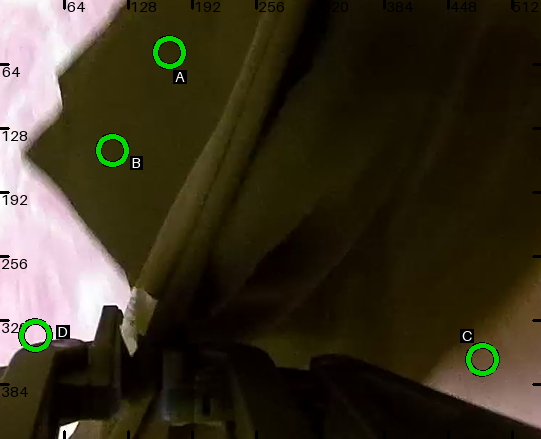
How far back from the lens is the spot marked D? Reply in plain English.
The spot marked D is at a depth of 316 mm.
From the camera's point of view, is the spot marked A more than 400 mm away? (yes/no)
no
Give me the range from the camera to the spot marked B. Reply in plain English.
Along the camera's viewing axis, the spot marked B is 290 mm out.
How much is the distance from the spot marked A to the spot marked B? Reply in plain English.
The direct distance between the spot marked A and the spot marked B works out to 65 mm.
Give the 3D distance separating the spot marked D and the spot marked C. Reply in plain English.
The spot marked C lies at a distance from the spot marked D of about 267 mm.
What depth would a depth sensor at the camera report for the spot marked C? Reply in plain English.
In this image, the depth of the spot marked C is roughly 248 mm.
